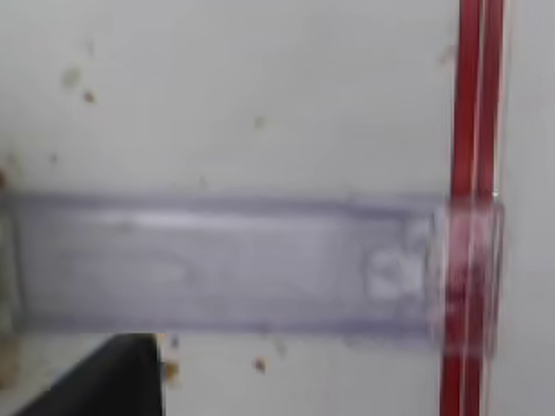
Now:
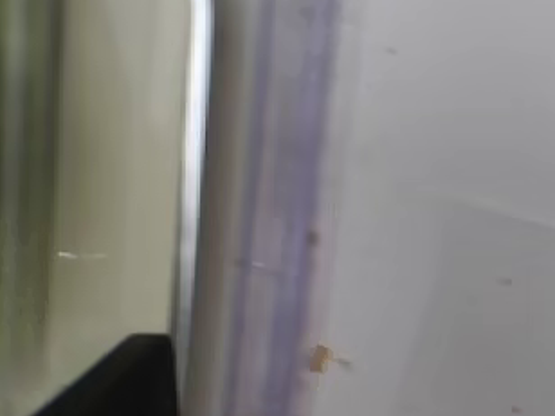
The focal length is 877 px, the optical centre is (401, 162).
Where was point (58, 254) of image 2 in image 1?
out of view
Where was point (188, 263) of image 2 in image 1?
out of view
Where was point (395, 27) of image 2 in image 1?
out of view
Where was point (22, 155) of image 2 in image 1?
out of view
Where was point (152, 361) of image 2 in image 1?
on the gripper
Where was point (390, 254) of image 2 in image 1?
out of view
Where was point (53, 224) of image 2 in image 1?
out of view
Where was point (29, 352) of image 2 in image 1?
out of view
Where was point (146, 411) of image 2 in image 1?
on the gripper
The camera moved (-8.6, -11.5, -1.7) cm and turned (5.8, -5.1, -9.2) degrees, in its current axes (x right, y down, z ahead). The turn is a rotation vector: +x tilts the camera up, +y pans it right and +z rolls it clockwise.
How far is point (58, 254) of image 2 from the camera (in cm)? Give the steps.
In image 1: out of view, so can't triangulate
Depth ≈ 22.1 cm
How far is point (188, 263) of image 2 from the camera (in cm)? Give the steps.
In image 1: out of view, so can't triangulate
Depth ≈ 21.8 cm
